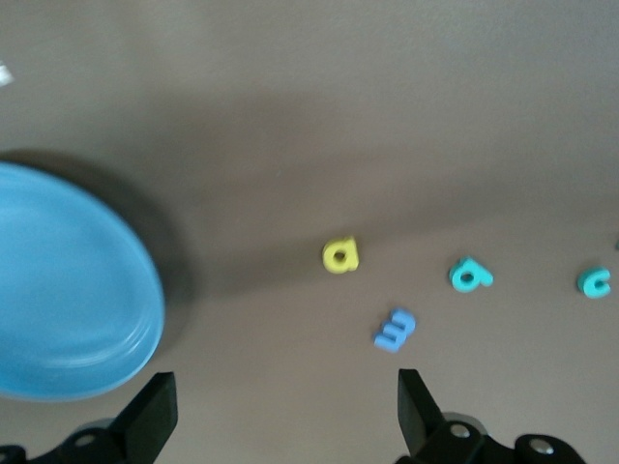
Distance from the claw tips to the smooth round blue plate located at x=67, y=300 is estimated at 22.2 cm.
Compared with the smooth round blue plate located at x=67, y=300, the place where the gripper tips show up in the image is lower.
